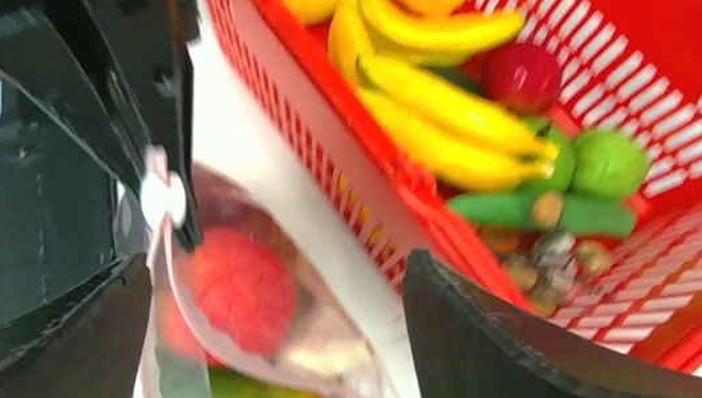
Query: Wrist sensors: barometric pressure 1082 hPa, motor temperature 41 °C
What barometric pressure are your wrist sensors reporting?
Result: 1082 hPa
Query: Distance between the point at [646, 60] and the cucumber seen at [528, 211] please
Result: 17.6 cm
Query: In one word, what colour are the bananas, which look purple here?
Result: Yellow
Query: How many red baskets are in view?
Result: One basket
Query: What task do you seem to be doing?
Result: I seem to be handling a drawstring bag of produce beside a basket of fruit and vegetables.
